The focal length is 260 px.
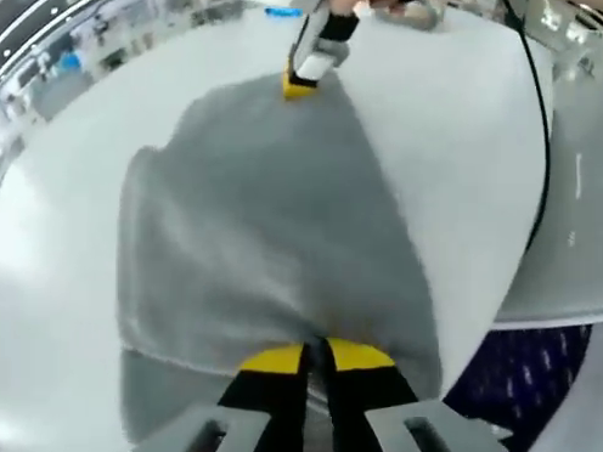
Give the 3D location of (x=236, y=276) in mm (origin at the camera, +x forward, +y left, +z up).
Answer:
(139, 36, -28)

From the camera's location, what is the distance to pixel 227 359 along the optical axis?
0.117 metres

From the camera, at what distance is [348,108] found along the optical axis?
0.236 m

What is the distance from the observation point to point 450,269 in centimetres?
14.4

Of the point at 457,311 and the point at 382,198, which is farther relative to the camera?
the point at 382,198

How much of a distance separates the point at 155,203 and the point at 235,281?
93 mm

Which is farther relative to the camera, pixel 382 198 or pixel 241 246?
pixel 382 198

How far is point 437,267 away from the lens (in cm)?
14.6

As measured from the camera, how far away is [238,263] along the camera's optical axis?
143mm

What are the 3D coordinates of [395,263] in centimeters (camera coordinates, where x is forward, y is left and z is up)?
(14.5, -5.5, -2.2)

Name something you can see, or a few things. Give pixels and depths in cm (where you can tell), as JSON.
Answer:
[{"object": "black cable", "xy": [546, 142]}, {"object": "grey towel", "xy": [266, 242], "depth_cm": 14.7}, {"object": "white table", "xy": [48, 315]}]

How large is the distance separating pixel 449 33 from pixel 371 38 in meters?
0.312

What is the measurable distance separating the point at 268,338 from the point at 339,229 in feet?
0.250

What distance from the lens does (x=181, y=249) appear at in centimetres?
15.2

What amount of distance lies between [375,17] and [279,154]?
0.668 m

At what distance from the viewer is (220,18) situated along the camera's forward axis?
0.681m

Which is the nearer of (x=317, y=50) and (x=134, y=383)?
(x=134, y=383)

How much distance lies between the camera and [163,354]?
0.120 m
